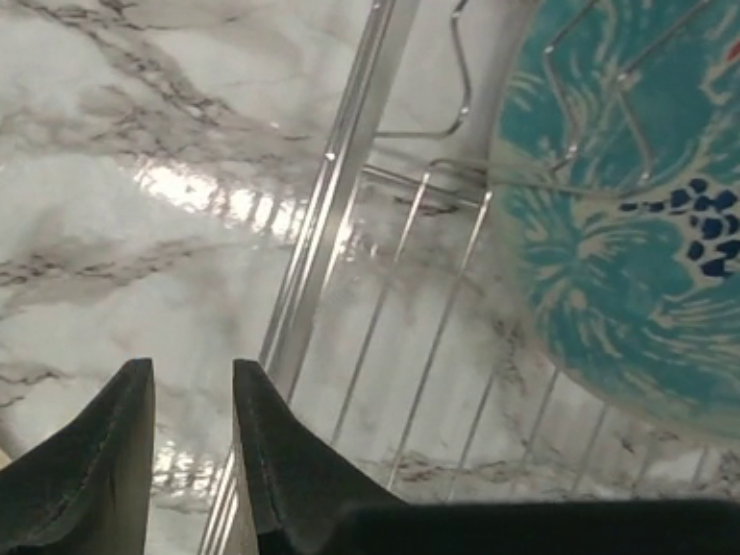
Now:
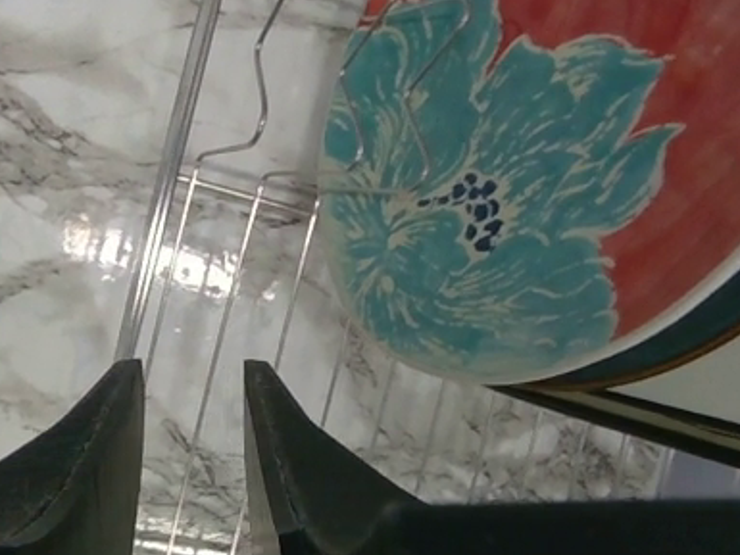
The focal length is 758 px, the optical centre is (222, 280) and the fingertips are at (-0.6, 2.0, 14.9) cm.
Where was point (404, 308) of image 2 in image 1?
[601, 332]
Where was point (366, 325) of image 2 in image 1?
[551, 347]
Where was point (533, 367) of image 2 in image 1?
out of view
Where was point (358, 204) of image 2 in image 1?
[540, 200]
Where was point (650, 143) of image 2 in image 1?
out of view
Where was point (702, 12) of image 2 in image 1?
out of view
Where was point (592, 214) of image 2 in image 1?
out of view
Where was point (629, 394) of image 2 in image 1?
out of view
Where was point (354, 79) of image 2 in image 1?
[539, 51]
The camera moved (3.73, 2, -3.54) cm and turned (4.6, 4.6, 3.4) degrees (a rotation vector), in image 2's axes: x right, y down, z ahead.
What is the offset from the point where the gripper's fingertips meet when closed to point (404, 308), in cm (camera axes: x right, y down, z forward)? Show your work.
Match in image 1: (601, 332)
Lens distortion: small
Without the rotation = (601, 332) rotated by (-4.6, -4.6, -3.4) degrees = (534, 370)
Disparity in x = 534 - 404 = 130 px
Pixels from centre = 534 - 222 = 312 px
Depth = (focal length * move right - pixels from centre * move ahead) / disparity = (758 * 3.73 - 312 * (-3.54)) / 130 = (2827.34 - (-1104.48)) / 130 = 3931.82 / 130 = 30.2 cm
Right of the camera = (x - centre x) * depth / focal length = (404 - 222) * 30.2 / 758 = 7.3 cm
Down from the camera = (y - centre y) * depth / focal length = (308 - 280) * 30.2 / 758 = 1.1 cm
From the fingertips = (right, down, depth) - fingertips = (7.3, 1.1, 30.2) - (-0.6, 2.0, 14.9) = (7.9, -0.9, 15.3) cm
Between the fingers? no
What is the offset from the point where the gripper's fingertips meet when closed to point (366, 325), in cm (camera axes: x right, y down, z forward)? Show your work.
Match in image 1: (551, 347)
Lens distortion: small
Without the rotation = (551, 347) rotated by (-4.6, -4.6, -3.4) degrees = (489, 388)
Disparity in x = 489 - 366 = 123 px
Pixels from centre = 489 - 222 = 267 px
Depth = (focal length * move right - pixels from centre * move ahead) / disparity = (758 * 3.73 - 267 * (-3.54)) / 123 = (2827.34 - (-945.18)) / 123 = 3772.52 / 123 = 30.7 cm
Right of the camera = (x - centre x) * depth / focal length = (366 - 222) * 30.7 / 758 = 5.8 cm
Down from the camera = (y - centre y) * depth / focal length = (325 - 280) * 30.7 / 758 = 1.8 cm
From the fingertips = (right, down, depth) - fingertips = (5.8, 1.8, 30.7) - (-0.6, 2.0, 14.9) = (6.4, -0.2, 15.8) cm
Between the fingers? no
